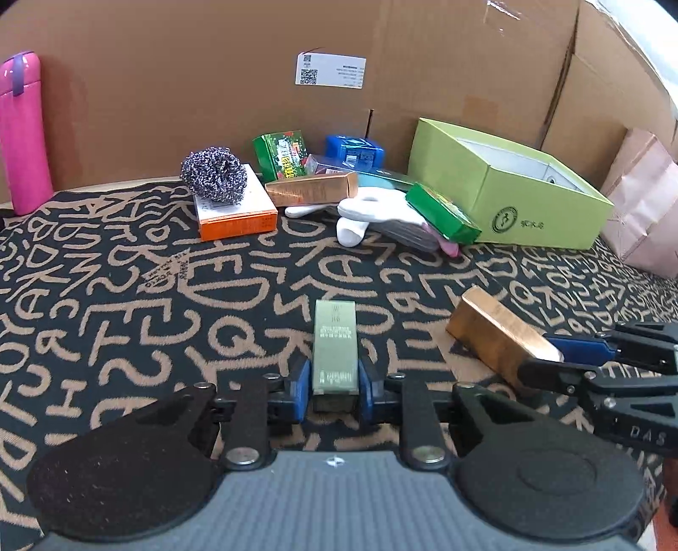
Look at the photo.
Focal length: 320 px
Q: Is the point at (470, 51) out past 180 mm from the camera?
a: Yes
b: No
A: a: Yes
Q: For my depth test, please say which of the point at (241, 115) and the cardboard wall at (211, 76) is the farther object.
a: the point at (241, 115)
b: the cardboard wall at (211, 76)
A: a: the point at (241, 115)
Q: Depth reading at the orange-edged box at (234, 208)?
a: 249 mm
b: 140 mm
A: a: 249 mm
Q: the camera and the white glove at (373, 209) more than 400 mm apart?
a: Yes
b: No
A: b: No
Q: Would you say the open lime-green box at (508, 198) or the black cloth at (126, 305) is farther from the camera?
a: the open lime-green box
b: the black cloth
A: a: the open lime-green box
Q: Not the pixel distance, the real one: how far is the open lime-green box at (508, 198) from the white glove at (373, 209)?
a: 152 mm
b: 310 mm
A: a: 152 mm
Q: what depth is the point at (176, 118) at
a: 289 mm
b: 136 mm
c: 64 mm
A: a: 289 mm
